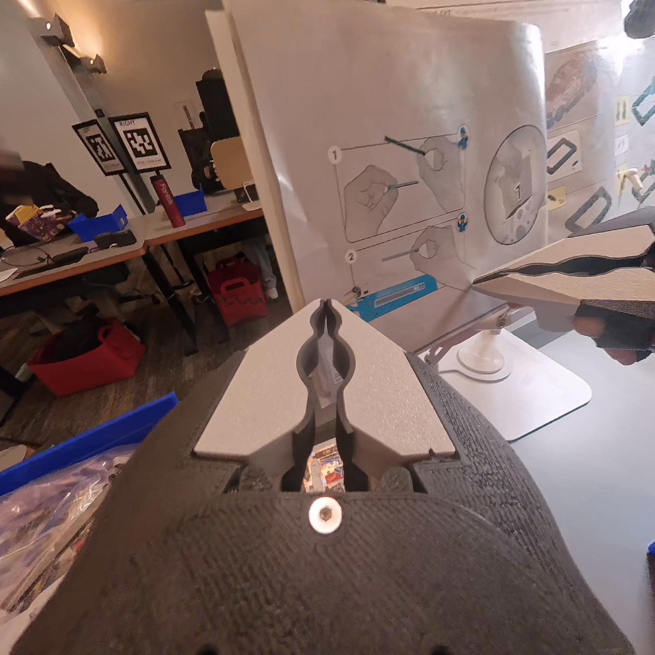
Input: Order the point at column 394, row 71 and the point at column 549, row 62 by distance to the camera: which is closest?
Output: the point at column 394, row 71
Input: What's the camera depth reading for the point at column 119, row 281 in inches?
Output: roughly 51.0 in
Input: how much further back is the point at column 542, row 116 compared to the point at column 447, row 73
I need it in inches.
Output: roughly 1.8 in
